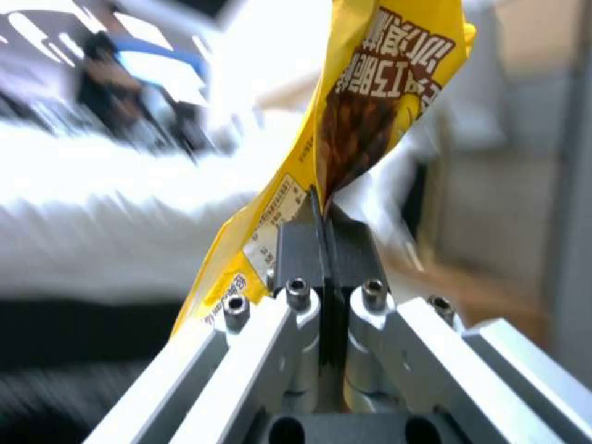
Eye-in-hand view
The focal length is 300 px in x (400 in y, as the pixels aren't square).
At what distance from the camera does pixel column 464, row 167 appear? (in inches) around 39.9 inches
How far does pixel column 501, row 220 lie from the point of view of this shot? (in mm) around 909 millimetres
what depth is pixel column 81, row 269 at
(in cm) around 59.4 centimetres
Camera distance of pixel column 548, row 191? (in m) around 0.812 metres
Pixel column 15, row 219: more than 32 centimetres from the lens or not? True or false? true
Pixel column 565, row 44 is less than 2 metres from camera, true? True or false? true
